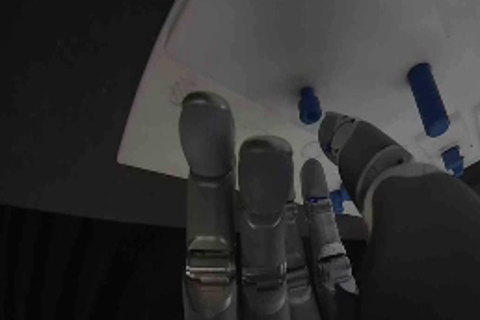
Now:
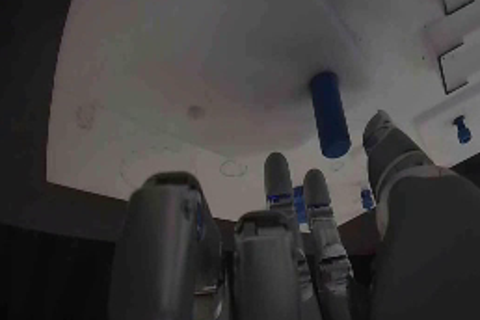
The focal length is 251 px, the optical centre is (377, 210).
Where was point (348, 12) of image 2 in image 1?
[445, 12]
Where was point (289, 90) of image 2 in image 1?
[390, 76]
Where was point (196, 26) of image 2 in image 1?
[330, 11]
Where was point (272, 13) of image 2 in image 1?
[396, 9]
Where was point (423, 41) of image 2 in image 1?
out of view
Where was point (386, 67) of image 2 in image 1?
[462, 61]
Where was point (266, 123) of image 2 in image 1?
[362, 106]
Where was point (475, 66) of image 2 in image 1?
out of view
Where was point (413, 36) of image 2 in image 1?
out of view
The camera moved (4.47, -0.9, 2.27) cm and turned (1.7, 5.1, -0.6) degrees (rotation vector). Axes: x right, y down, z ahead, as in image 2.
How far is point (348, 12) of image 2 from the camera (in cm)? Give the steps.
In image 1: (445, 12)
Lens distortion: too large to triangulate
Estimated depth ≈ 11.4 cm
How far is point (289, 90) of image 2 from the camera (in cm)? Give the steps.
In image 1: (390, 76)
Lens distortion: too large to triangulate
Estimated depth ≈ 12.9 cm
